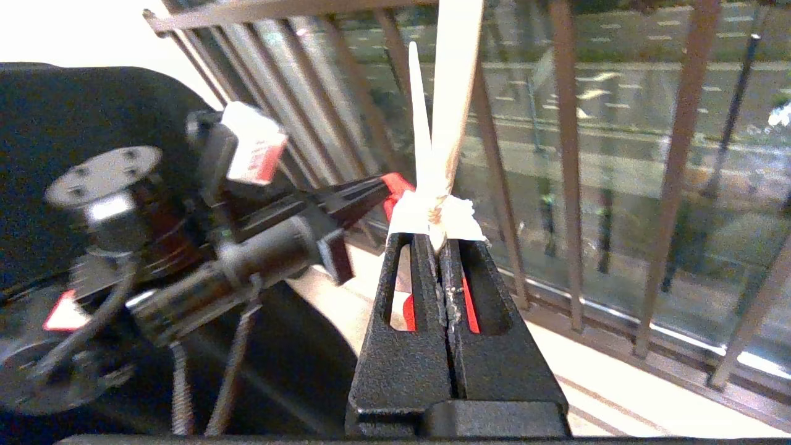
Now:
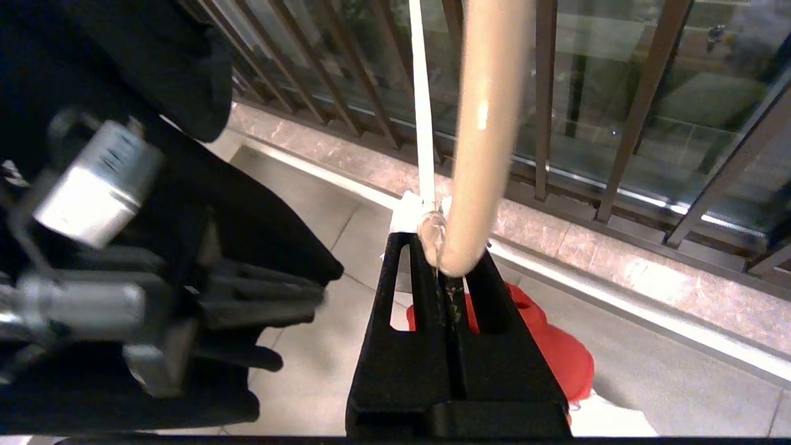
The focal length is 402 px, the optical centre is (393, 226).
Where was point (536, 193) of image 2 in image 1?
[572, 324]
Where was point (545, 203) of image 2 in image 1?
[582, 334]
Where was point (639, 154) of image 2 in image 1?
[671, 292]
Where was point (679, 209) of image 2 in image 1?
[720, 351]
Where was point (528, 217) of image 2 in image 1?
[565, 346]
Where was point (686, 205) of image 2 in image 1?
[724, 346]
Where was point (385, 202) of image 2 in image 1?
hidden
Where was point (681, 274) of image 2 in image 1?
[732, 422]
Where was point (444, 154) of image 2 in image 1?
hidden
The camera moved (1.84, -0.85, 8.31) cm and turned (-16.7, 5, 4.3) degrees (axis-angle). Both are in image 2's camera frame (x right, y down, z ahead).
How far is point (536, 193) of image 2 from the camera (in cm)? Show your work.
Same point in image 1: (572, 324)
Lens distortion: small
With the camera's turn undone = (572, 324) rotated by (16.7, -5, -4.3) degrees = (530, 192)
Shift in x = 530 - 536 = -6 px, too small to triangulate
Estimated depth ≈ 81.4 cm
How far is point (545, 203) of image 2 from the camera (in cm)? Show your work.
Same point in image 1: (582, 334)
Lens distortion: small
With the camera's turn undone = (582, 334) rotated by (16.7, -5, -4.3) degrees = (539, 201)
Shift in x = 539 - 545 = -6 px, too small to triangulate
Estimated depth ≈ 81.9 cm
